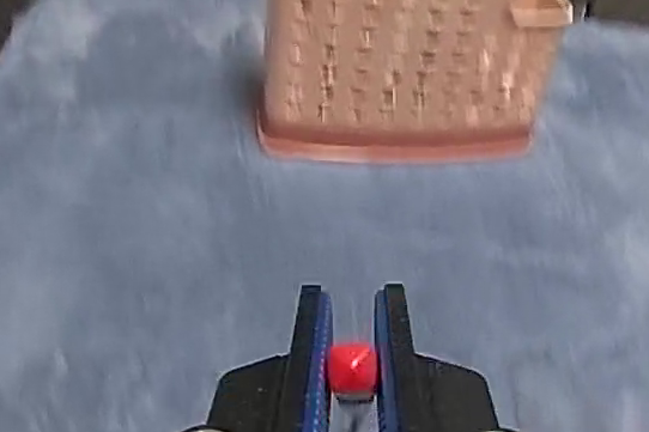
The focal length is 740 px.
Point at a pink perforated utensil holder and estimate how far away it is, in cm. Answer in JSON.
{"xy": [406, 42], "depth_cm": 42.1}
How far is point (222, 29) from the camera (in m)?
0.576
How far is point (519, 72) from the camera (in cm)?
45.4
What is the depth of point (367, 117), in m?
0.452
